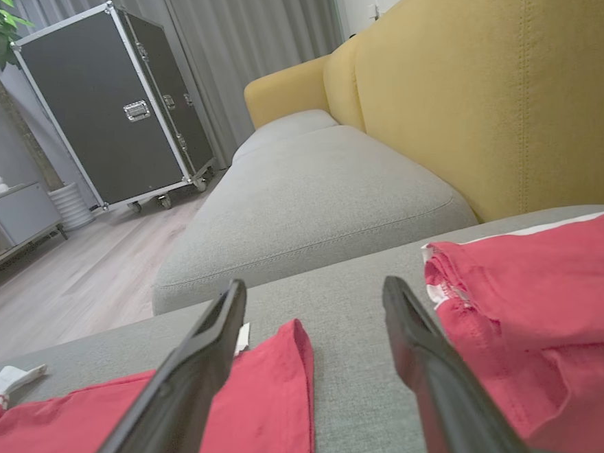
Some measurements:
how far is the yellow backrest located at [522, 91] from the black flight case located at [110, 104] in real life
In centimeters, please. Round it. Best guess: 255 cm.
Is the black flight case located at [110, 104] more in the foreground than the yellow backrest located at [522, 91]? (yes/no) no
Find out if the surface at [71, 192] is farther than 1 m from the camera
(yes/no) yes
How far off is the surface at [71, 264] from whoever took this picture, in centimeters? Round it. Depth: 203 cm.
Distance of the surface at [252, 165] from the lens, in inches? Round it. 43 in from the camera.
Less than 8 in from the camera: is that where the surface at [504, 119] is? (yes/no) no
